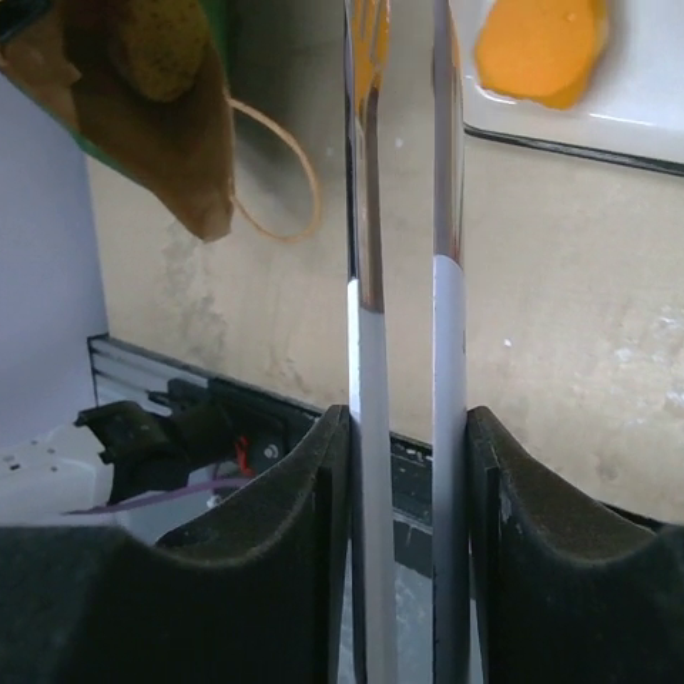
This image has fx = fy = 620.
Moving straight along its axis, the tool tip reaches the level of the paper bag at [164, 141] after 31.6 cm.
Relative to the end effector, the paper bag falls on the left.
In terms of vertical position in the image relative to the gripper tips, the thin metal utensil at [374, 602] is further down.
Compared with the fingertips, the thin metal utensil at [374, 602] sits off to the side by 0.7 cm left.
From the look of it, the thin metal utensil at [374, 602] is 11.9 cm from the camera.
